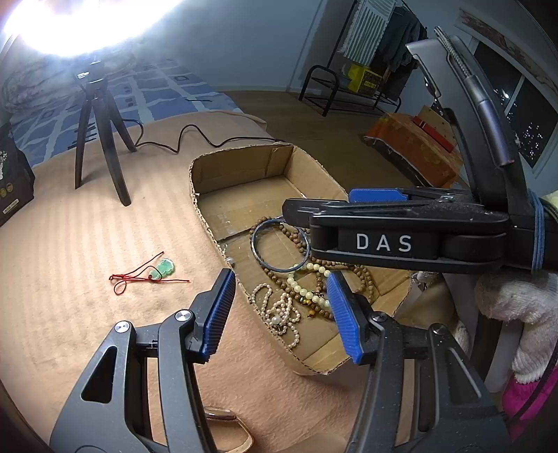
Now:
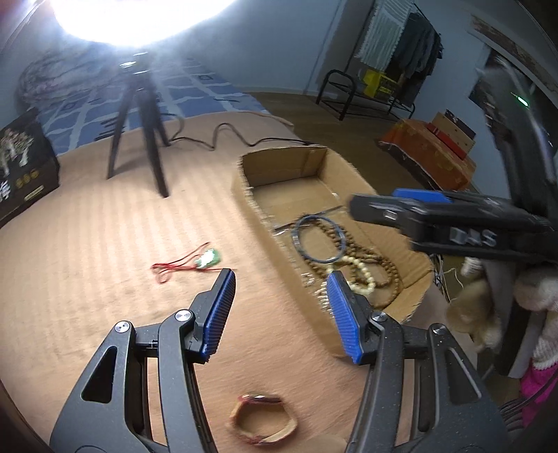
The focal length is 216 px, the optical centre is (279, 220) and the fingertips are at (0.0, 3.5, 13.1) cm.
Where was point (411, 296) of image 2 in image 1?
[387, 304]
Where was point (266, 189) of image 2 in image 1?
[227, 192]
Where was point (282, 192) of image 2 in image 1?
[244, 194]
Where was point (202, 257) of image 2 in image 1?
[157, 268]
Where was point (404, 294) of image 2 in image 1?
[380, 302]
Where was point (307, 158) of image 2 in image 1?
[270, 156]
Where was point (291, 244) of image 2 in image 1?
[249, 251]
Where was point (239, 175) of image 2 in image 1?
[189, 180]
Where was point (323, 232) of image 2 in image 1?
[286, 237]
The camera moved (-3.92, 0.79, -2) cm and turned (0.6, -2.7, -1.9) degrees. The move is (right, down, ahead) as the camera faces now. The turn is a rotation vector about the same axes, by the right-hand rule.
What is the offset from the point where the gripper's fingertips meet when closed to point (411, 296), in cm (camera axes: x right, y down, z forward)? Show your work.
In image 1: (387, 304)
Lens distortion: too large to triangulate
Depth ≈ 21.8 cm
Right of the camera ≈ 16.3 cm
Down from the camera ≈ 9.4 cm
From the fingertips = (right, down, depth) − fingertips = (16.3, 9.4, 21.8) − (0.0, 3.5, 13.1) = (16.3, 5.9, 8.7) cm
Would the fingertips close on that exact spot? no
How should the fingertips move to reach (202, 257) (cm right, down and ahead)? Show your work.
In image 1: (157, 268)
Lens distortion: too large to triangulate
Depth ≈ 22.9 cm
Right of the camera ≈ -8.7 cm
Down from the camera ≈ 4.3 cm
From the fingertips = (right, down, depth) − fingertips = (-8.7, 4.3, 22.9) − (0.0, 3.5, 13.1) = (-8.7, 0.8, 9.8) cm
Would the fingertips close on that exact spot? no
